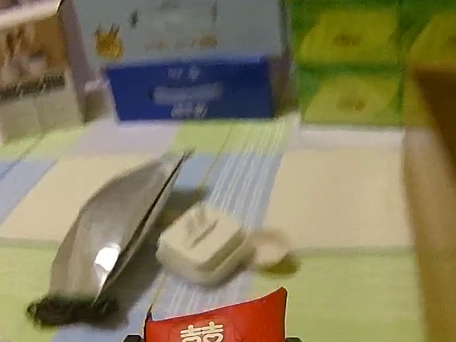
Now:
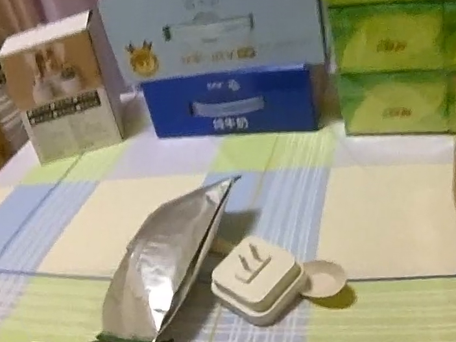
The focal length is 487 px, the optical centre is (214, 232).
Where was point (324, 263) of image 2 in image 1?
[270, 235]
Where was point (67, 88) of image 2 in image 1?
[34, 69]
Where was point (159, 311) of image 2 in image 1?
[104, 270]
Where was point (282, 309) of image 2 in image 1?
[226, 275]
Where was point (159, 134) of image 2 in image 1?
[120, 119]
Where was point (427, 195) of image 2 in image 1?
[375, 179]
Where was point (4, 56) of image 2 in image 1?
out of view
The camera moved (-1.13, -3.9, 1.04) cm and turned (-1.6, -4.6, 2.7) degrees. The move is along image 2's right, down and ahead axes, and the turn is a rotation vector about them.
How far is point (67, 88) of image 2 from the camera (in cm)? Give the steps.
In image 1: (34, 69)
Lens distortion: too large to triangulate
Depth ≈ 62.0 cm
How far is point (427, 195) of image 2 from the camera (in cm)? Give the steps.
In image 1: (375, 179)
Lens distortion: too large to triangulate
Depth ≈ 45.1 cm
